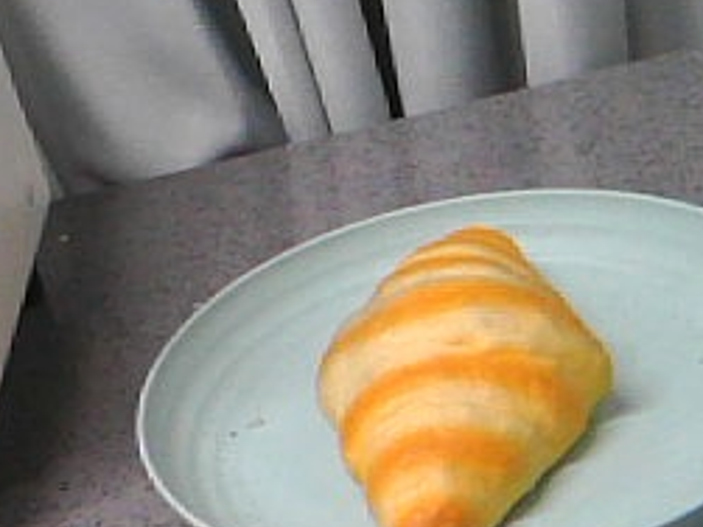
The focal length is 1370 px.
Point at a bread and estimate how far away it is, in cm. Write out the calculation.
Location: (457, 388)
Edges: (360, 483), (554, 289)
Size in pixels = √((554 − 360)² + (483 − 289)²) = 274 px
True size ≈ 7.8 cm
Distance from the camera = focal length × true size / size in pixels = 1370 × 7.8 / 274 = 39.0 cm
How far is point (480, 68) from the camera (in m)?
0.628
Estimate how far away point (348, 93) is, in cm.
62.9
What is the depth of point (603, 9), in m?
0.610
